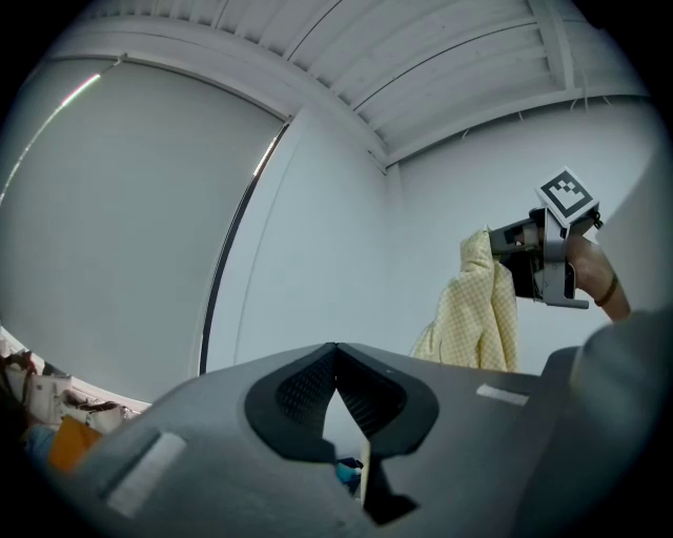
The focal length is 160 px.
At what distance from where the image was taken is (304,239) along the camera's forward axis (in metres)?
0.731

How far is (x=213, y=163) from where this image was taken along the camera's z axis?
58.0 cm

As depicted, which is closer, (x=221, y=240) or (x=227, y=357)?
(x=227, y=357)

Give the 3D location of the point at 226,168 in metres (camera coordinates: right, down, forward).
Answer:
(-0.554, -0.499, 0.623)

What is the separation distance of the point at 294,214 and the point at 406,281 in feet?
2.782

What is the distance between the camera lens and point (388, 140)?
1345mm

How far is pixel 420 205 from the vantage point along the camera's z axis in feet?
3.847

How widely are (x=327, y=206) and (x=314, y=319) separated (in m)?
0.611

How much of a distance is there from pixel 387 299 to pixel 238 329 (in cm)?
94.5

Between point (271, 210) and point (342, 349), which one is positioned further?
point (271, 210)

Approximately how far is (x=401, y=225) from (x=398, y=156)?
785mm

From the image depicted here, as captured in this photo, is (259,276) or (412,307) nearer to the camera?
(259,276)

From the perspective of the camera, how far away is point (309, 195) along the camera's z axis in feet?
2.585

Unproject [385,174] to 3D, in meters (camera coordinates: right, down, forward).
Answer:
(0.501, -0.965, 1.469)

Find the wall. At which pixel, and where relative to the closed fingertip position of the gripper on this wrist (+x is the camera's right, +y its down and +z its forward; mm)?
(315, 242), offset (-112, -180, 663)

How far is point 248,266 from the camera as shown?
538 millimetres

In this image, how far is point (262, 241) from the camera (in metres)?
0.599

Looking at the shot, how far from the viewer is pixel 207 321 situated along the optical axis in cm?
50.8
